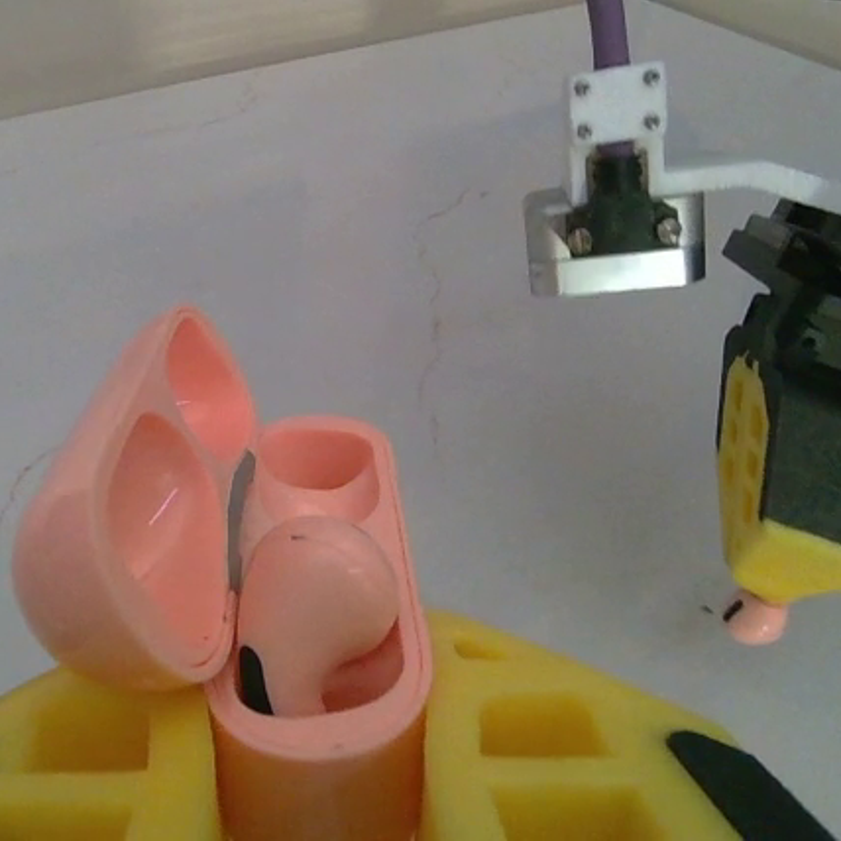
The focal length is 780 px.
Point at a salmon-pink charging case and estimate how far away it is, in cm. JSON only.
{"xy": [338, 777], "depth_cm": 6.3}
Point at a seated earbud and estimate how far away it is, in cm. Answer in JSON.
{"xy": [317, 606], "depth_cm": 6.8}
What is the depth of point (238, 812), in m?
0.068
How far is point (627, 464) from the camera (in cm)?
30.2
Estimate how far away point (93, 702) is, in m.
0.069
